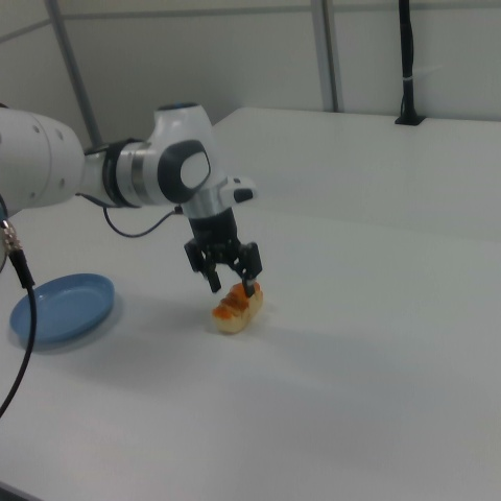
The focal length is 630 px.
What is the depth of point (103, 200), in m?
0.960
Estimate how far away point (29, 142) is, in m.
0.668
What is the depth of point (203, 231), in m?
1.051
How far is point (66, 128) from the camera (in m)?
0.729
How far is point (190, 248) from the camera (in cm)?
112.4
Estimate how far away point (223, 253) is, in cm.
108.5
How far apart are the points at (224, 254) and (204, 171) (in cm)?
17.8
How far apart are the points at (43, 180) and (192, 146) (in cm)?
29.0
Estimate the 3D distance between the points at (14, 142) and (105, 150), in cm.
29.8
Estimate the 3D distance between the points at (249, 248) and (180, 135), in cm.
22.9
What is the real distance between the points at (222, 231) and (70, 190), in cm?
35.0
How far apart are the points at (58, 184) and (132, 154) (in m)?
0.223
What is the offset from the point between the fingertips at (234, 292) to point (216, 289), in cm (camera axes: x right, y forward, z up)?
-3.4, 1.1, 0.5
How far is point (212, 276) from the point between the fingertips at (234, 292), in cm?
5.0
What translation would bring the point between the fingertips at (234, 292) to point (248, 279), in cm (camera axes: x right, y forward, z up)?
3.2, -4.7, 2.7
